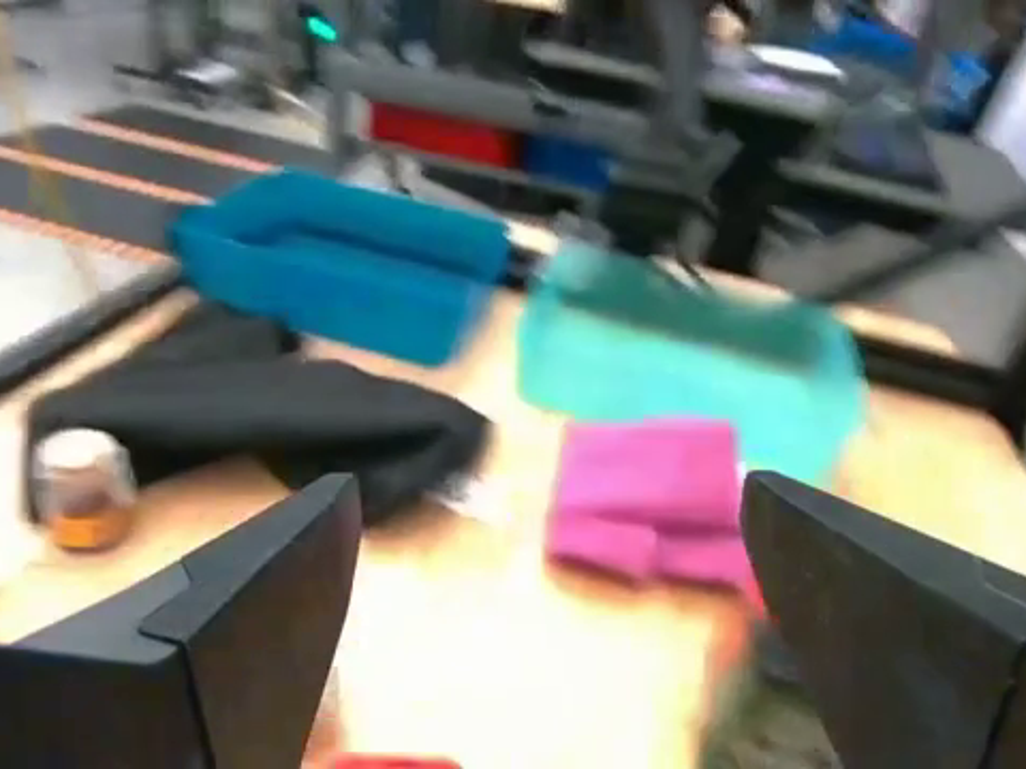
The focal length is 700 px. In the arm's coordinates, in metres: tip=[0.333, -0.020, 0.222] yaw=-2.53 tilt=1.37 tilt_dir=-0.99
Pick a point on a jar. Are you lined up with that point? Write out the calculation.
Jar: pixel (78, 481)
Where the gripper would land if it went straight down: below the picture
Error right in the picture: about -0.184 m
Error up in the picture: about 0.184 m
Picture right, in the arm's axes = (cos(yaw), sin(yaw)) = (cos(-2.53), sin(-2.53)) = (-0.819, -0.574)
Picture up, in the arm's axes = (-sin(yaw), cos(yaw)) = (0.574, -0.819)
Move = error right * picture right + error up * picture up = -0.184 * (-0.819, -0.574) + 0.184 * (0.574, -0.819) = (0.256, -0.045) m
Goal = tip + move = (0.333, -0.020) + (0.256, -0.045) = (0.589, -0.065) m
Distance to move = sqrt(0.256^2 + (-0.045)^2) = 0.260 m
Lined up (within 0.02 m)? 0.260 >= 0.02, so no
